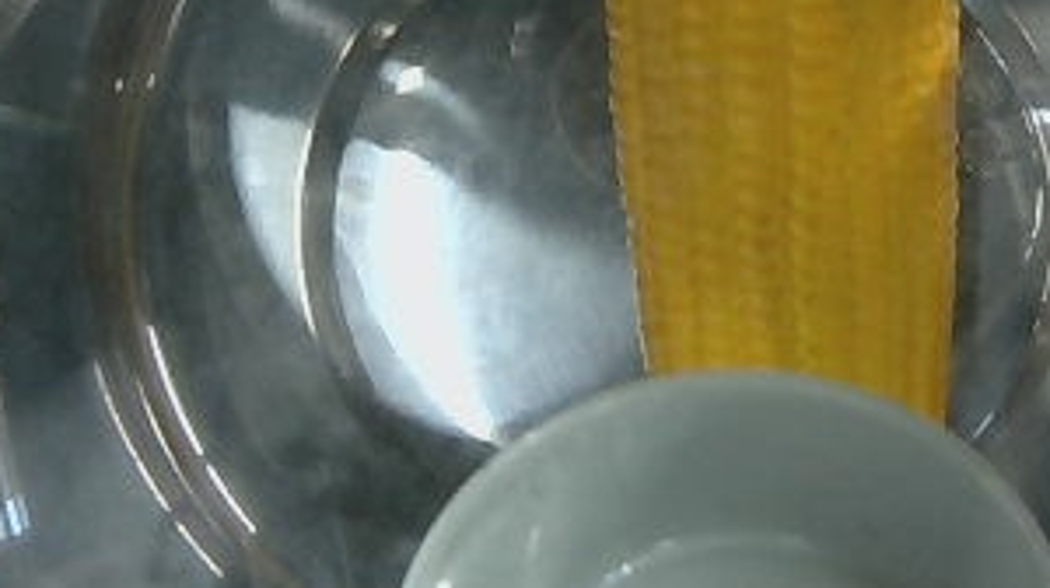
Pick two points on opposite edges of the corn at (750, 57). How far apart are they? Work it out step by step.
True size ≈ 4.9 cm
Opposite edges: (610, 57), (957, 57)
Apparent size = 957 - 610 = 347 px
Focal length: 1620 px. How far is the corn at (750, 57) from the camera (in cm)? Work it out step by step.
Depth = focal length × true size / apparent size = 1620 × 4.9 / 347 = 22.9 cm
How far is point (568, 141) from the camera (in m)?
0.288
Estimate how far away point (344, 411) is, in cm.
28.4
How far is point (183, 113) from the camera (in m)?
0.247
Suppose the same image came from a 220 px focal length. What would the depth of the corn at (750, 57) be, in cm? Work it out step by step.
Depth = focal length × true size / apparent size = 220 × 4.9 / 347 = 3.1 cm
